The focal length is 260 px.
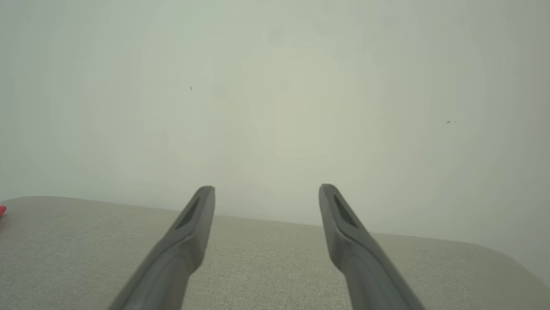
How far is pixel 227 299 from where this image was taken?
11.24 inches

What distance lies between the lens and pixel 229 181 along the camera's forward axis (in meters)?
0.663

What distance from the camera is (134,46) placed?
25.34 inches

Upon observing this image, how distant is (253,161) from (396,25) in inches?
16.13

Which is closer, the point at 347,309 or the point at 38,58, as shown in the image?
the point at 347,309

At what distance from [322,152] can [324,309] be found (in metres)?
0.382

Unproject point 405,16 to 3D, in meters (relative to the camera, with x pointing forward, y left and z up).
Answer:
(0.531, -0.253, 0.267)

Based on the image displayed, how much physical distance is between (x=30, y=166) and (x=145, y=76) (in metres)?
0.492

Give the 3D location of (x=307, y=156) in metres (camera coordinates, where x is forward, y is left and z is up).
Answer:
(0.616, -0.077, -0.004)

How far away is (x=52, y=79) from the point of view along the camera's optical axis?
2.290 ft

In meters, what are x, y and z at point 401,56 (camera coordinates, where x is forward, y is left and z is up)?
(0.545, -0.255, 0.197)

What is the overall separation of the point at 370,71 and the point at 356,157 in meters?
0.182

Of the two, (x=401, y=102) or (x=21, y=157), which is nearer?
(x=401, y=102)

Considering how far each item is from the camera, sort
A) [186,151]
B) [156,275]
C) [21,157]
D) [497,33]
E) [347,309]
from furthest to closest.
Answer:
[21,157] > [186,151] > [497,33] > [347,309] > [156,275]

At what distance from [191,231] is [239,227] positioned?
0.396 metres

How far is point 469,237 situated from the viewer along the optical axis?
581 mm

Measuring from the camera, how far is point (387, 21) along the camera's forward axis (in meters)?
0.538

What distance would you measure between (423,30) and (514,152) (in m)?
0.318

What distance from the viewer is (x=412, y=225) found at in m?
0.600

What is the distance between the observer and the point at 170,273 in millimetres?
71

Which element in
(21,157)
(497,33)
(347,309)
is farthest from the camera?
(21,157)

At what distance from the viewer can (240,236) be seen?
430 millimetres

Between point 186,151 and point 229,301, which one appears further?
point 186,151
